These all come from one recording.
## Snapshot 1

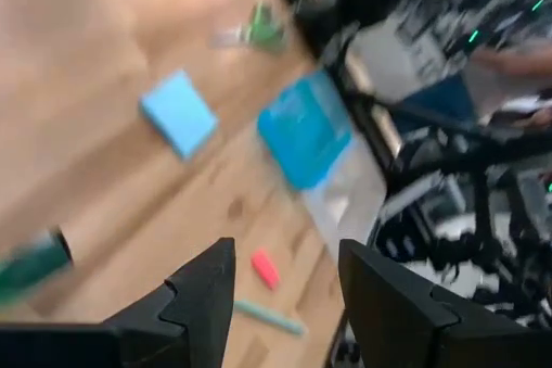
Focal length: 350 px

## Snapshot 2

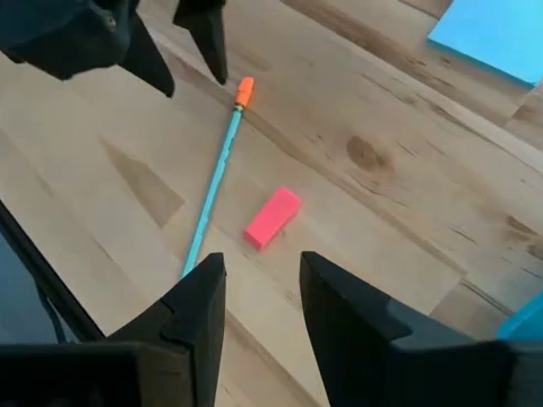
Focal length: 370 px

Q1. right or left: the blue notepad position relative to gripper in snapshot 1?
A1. left

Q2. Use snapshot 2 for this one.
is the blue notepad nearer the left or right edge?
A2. right

